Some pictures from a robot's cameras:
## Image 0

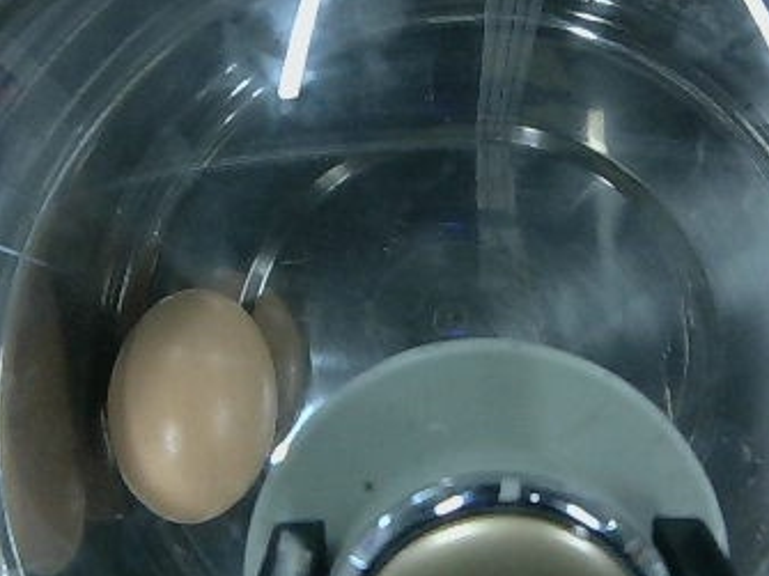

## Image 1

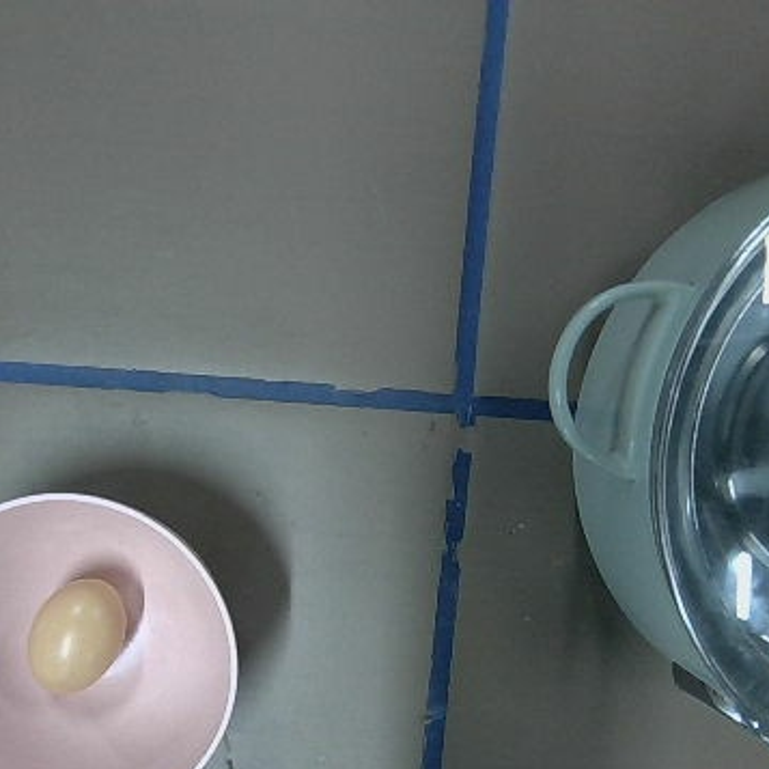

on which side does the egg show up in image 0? left
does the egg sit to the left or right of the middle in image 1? left
